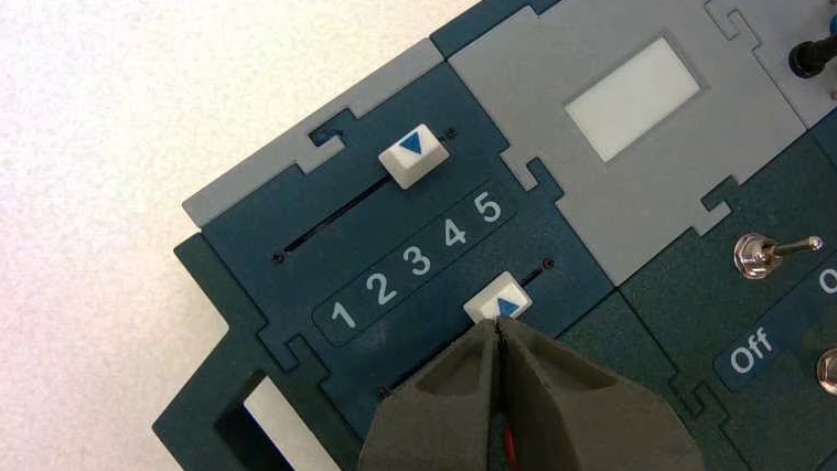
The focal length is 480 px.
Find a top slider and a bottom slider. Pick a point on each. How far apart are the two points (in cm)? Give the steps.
Top slider: pixel (414, 157), depth ≈ 14.6 cm
Bottom slider: pixel (500, 299), depth ≈ 15.6 cm
Difference across the image ≈ 5.2 cm
Depth difference = 15.6 − 14.6 = 1.0 cm
Total distance = √(difference across the image² + depth difference²) = √(5.2² + 1.0²) = 5.3 cm
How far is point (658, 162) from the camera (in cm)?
17.3
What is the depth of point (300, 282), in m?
0.154
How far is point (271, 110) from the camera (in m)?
0.162
